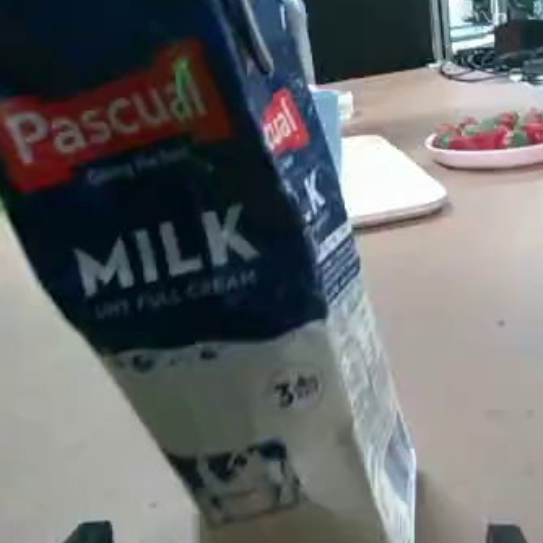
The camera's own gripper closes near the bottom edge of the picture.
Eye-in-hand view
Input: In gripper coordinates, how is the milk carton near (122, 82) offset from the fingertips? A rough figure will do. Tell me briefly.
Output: Roughly 4 centimeters left, 10 centimeters up and 1 centimeter back.
